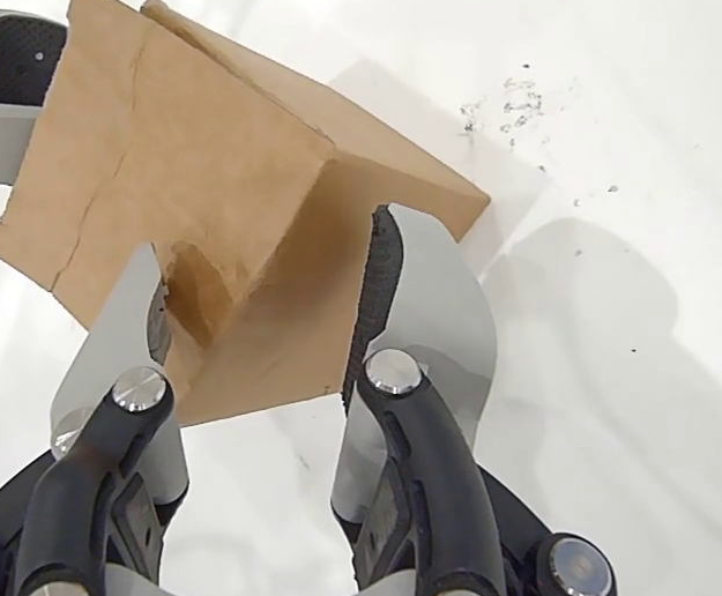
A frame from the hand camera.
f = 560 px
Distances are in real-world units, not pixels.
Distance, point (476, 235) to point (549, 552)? 4 inches
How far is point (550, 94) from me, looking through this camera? 6 inches
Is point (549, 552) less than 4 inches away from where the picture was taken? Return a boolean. True
